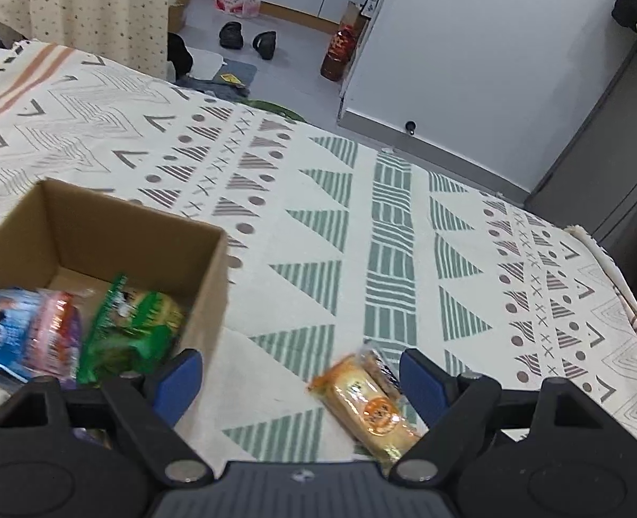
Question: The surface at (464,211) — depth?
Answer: 53.6cm

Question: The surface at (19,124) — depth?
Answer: 39.1cm

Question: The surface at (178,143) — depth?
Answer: 46.1cm

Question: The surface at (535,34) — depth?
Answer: 110.4cm

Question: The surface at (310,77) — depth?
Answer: 172.3cm

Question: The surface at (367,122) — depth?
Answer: 148.8cm

